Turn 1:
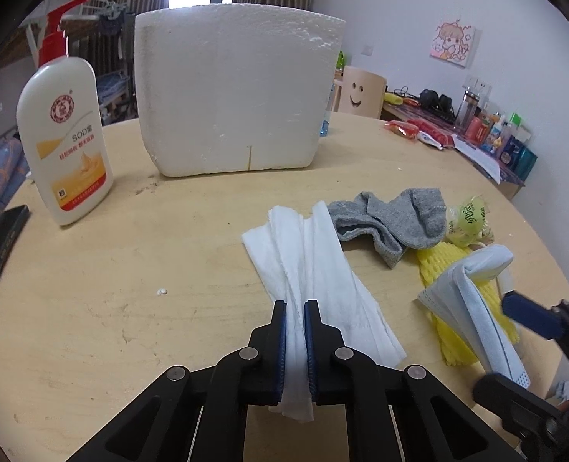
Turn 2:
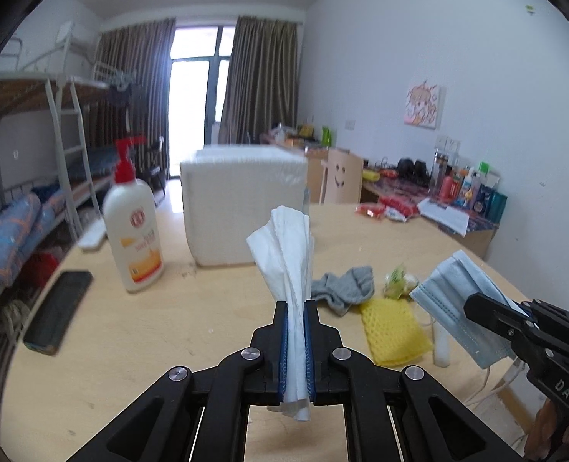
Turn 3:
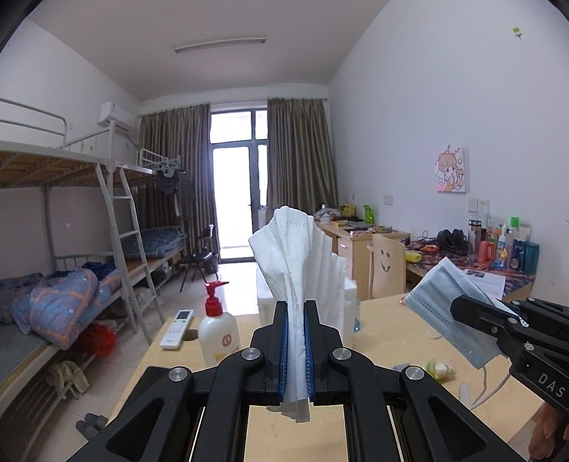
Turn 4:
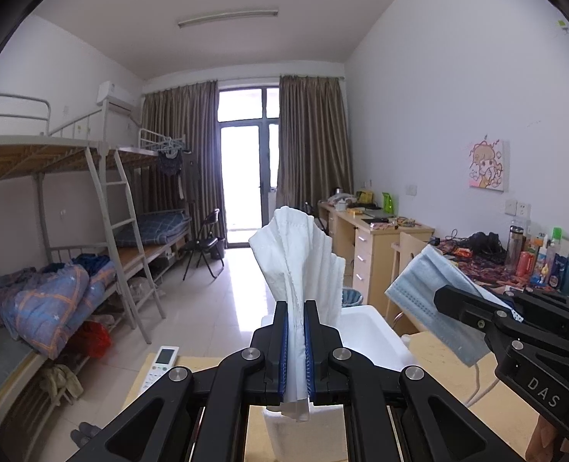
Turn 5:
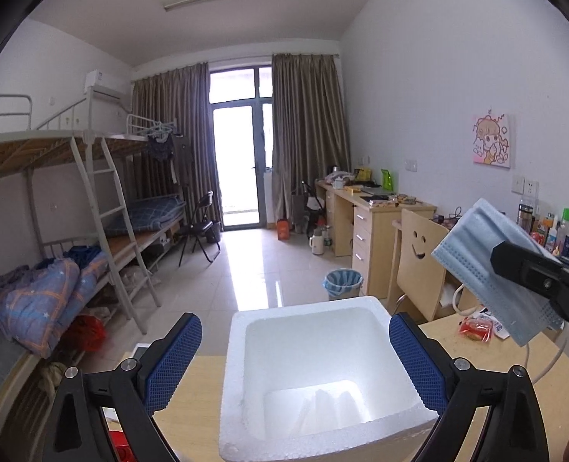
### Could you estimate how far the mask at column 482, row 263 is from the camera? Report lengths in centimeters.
9.9 cm

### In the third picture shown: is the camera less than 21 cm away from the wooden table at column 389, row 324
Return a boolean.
False

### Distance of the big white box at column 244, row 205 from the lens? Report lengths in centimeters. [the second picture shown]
31.7 cm

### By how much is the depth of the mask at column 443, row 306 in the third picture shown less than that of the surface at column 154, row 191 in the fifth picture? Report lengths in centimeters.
312.9 cm

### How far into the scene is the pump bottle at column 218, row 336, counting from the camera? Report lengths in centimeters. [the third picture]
33.2 cm

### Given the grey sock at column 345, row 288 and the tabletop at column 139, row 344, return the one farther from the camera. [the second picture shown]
The grey sock

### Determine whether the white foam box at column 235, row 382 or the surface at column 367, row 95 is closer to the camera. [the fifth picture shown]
The white foam box at column 235, row 382

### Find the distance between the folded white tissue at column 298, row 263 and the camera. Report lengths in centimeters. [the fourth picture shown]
12.8 cm

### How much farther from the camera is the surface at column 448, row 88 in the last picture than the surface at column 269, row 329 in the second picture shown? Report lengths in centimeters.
99.3 cm

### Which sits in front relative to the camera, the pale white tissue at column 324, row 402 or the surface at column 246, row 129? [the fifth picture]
The pale white tissue at column 324, row 402

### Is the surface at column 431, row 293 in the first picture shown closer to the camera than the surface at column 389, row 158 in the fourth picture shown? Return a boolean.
True

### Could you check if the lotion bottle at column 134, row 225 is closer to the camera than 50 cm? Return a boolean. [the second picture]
True

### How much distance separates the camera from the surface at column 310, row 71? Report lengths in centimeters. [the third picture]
313.9 cm

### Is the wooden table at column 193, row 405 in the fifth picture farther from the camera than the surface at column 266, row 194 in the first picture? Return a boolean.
True

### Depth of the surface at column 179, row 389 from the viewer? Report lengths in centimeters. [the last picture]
29.9 cm

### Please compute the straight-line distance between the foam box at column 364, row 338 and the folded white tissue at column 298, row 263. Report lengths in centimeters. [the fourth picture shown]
26.1 cm

